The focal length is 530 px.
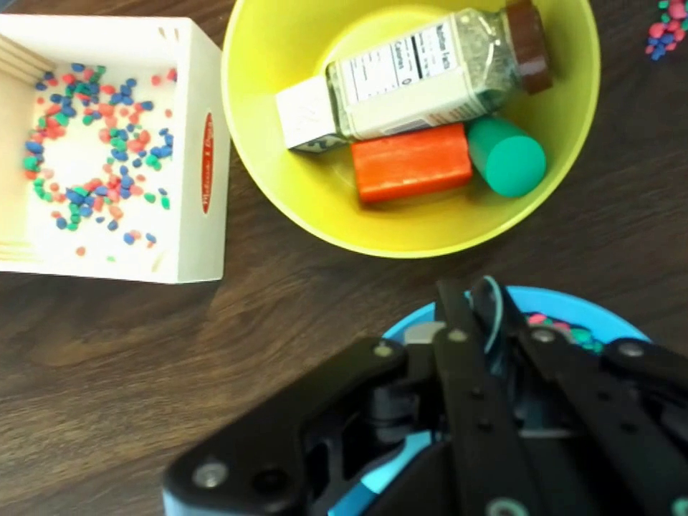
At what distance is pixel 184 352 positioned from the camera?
1.065 ft

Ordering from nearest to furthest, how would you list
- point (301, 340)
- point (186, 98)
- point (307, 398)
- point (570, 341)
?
point (307, 398)
point (570, 341)
point (186, 98)
point (301, 340)

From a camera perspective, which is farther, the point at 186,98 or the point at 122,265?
the point at 122,265

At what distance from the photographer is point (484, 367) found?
0.107 metres

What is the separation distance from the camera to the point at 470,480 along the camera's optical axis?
0.073 metres

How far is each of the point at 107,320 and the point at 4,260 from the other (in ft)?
0.209

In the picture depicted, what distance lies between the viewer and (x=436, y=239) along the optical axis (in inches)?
9.95

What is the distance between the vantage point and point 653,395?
0.352 feet

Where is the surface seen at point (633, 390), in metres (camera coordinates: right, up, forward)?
(0.062, -0.029, 0.110)

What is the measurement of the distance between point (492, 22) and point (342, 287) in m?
0.161

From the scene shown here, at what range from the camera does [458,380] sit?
0.330ft

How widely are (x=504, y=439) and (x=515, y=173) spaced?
6.89 inches

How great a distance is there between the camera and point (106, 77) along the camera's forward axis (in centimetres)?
32.6

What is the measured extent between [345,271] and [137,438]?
164mm

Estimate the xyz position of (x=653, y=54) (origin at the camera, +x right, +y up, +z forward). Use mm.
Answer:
(174, 114, 286)

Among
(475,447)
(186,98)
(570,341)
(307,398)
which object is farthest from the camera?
(186,98)

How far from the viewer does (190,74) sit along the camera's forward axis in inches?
10.36

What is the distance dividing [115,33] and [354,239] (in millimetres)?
160

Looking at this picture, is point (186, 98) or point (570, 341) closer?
point (570, 341)

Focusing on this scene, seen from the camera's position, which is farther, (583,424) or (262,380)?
(262,380)

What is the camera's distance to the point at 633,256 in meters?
0.288

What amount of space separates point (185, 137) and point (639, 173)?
24.5 centimetres

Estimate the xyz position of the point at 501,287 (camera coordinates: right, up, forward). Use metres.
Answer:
(0.048, -0.009, 0.156)
